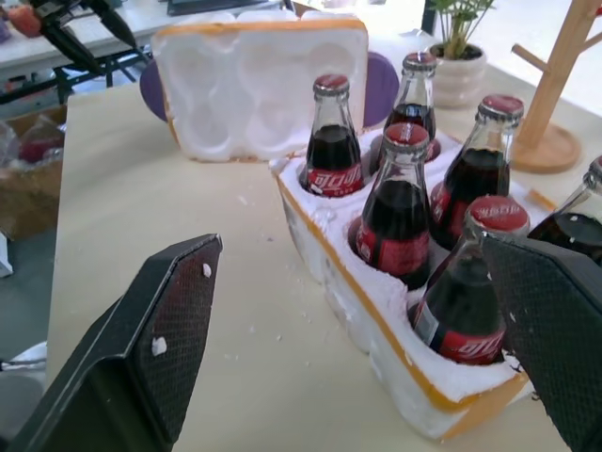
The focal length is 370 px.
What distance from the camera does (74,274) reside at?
0.412m

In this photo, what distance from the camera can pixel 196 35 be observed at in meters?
0.411

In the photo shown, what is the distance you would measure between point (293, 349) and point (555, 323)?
10.78 inches

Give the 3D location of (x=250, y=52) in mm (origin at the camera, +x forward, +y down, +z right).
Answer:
(429, -201, -53)

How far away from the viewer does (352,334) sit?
313 millimetres

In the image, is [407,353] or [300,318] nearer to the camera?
[407,353]

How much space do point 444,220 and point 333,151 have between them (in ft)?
0.344

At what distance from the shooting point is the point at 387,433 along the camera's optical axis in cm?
26.8

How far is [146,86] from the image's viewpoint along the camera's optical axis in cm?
50.0

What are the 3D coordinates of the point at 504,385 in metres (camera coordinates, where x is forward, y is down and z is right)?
(0.204, 0.089, 0.116)

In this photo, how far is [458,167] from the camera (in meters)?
0.272

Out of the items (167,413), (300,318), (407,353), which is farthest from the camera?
(300,318)

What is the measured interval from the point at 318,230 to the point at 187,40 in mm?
285

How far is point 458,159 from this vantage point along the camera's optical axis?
27.4 centimetres

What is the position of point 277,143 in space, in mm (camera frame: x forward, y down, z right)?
(507, -112, -25)

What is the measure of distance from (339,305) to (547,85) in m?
0.435

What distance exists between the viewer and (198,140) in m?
0.513

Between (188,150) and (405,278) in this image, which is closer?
(405,278)

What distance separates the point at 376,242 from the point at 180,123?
1.149ft

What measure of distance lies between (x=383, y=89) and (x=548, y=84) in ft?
0.713

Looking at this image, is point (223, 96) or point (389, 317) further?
point (223, 96)

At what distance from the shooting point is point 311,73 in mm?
444

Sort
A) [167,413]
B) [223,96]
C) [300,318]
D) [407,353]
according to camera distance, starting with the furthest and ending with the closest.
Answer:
[223,96], [300,318], [407,353], [167,413]
